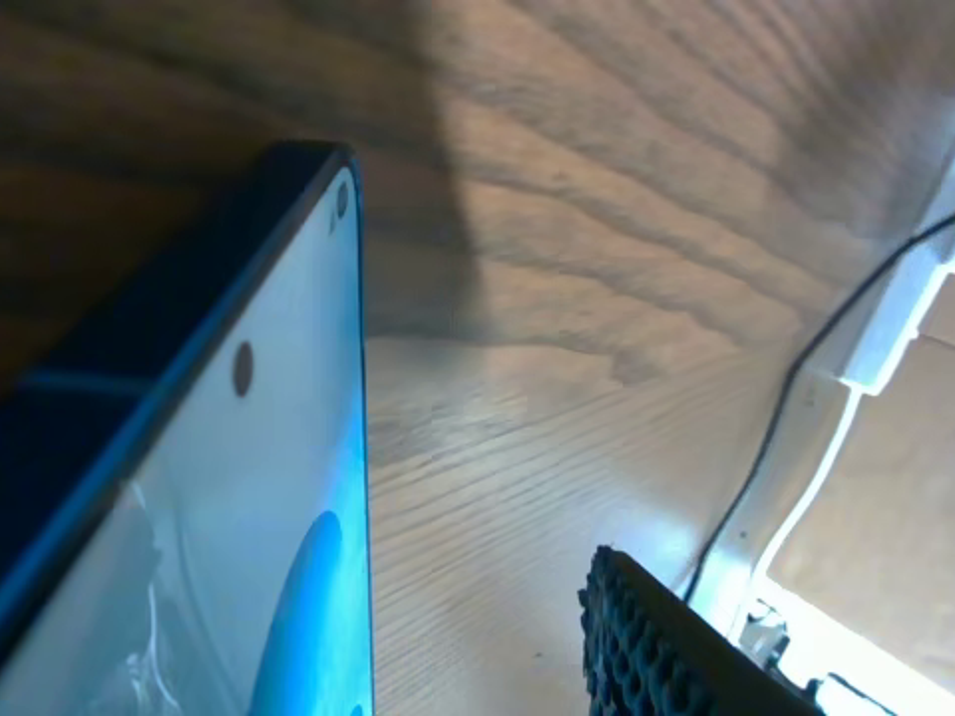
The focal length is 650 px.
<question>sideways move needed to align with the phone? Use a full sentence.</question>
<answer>The TCP must translate sideways to align with the phone, by 2.3 cm left.</answer>
